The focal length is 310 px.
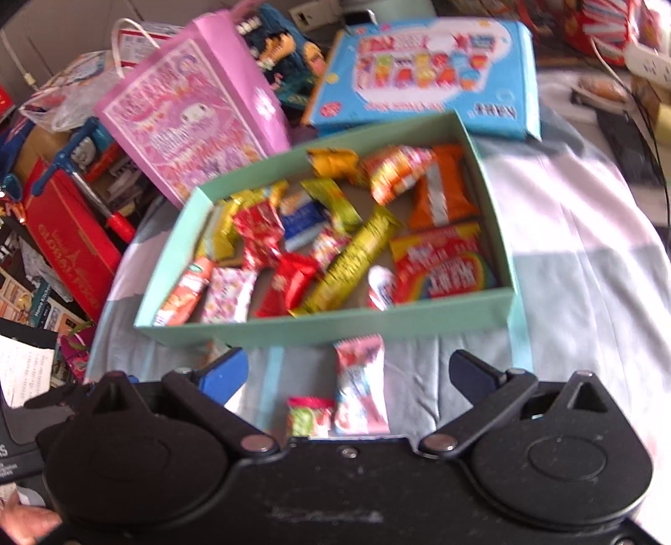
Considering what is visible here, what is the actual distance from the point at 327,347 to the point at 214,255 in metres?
0.21

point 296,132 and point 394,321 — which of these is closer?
point 394,321

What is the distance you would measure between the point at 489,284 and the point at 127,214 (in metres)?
0.80

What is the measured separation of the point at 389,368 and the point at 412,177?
0.17 m

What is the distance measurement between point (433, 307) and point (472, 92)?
31.5 cm

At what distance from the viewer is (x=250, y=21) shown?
19.80 inches

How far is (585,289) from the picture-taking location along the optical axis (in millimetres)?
204

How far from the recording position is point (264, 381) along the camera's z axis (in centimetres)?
26.9

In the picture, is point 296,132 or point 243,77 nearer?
point 243,77

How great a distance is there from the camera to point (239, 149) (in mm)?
410

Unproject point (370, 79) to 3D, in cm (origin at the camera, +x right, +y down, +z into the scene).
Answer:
(3.5, -29.6, 39.9)

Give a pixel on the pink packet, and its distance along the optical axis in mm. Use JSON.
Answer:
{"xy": [361, 386], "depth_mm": 225}

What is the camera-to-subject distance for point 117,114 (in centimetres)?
31.7

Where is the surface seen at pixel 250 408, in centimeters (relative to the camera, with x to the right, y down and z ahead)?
(-8.9, 12.0, 25.7)

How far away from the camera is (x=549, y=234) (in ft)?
0.79

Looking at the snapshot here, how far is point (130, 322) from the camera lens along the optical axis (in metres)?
0.40

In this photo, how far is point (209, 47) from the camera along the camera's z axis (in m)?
0.28

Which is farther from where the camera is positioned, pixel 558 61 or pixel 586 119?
pixel 558 61
